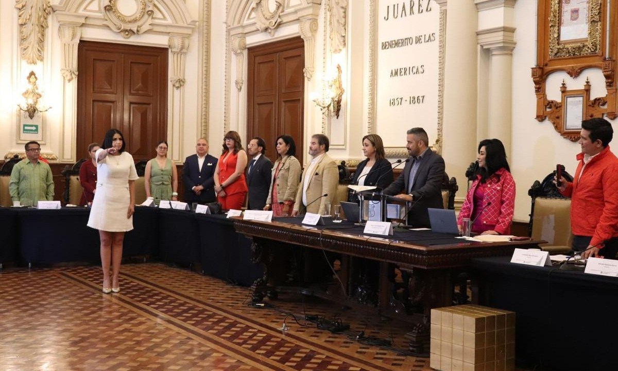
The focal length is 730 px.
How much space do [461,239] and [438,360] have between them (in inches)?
30.1

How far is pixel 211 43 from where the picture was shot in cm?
1131

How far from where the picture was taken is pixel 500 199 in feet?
15.1

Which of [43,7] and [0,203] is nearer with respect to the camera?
[0,203]

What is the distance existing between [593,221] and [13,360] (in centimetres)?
338

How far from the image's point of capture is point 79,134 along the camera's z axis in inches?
424

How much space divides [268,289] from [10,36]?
6501 millimetres

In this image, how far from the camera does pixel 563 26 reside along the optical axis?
252 inches

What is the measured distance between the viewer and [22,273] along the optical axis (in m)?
7.25

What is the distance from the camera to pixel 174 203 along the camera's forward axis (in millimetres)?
7828

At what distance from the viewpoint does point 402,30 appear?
817 cm

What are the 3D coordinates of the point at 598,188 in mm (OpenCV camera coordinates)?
(1627, 19, 4102)

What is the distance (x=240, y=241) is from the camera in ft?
21.5

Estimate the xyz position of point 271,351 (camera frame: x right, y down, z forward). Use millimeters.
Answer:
(-226, 1001, 4406)

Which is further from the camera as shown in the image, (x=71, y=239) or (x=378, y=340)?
(x=71, y=239)

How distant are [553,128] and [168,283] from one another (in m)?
3.81

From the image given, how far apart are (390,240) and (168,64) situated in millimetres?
7820

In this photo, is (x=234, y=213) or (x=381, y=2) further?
(x=381, y=2)

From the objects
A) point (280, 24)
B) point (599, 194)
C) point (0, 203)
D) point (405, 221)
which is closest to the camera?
point (599, 194)

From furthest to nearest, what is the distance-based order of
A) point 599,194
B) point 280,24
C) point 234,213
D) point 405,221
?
point 280,24 → point 234,213 → point 405,221 → point 599,194

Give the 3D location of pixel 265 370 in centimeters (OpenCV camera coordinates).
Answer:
(-24, 101, 399)

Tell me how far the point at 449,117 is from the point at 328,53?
2519 mm

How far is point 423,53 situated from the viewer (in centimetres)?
791
